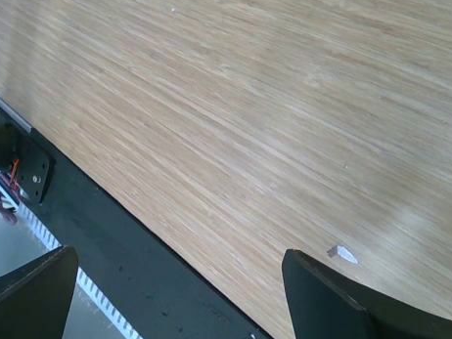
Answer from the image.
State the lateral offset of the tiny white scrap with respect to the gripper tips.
Right by 114 millimeters

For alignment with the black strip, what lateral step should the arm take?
Left by 18 millimeters

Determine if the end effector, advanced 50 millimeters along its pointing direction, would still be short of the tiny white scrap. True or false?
True

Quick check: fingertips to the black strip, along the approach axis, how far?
About 95 millimeters

